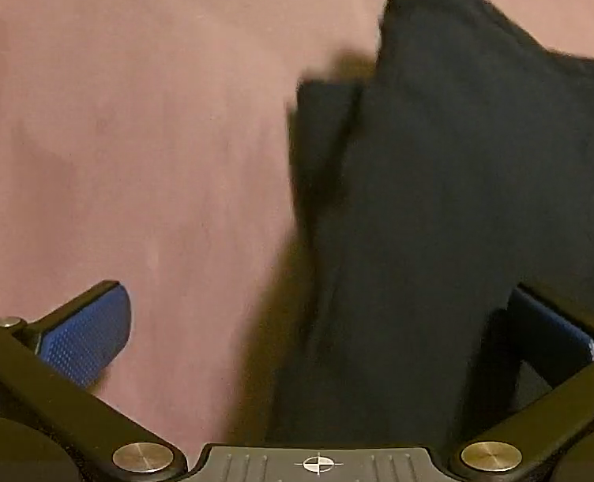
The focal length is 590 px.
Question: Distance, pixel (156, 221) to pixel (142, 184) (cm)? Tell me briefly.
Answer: Best guess: 1.6 cm.

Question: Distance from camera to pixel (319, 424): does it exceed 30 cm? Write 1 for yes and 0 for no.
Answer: 0

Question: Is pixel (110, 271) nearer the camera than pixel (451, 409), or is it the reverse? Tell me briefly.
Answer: I'd say pixel (451, 409).

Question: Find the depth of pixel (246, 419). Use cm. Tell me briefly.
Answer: I'd estimate 16.7 cm.

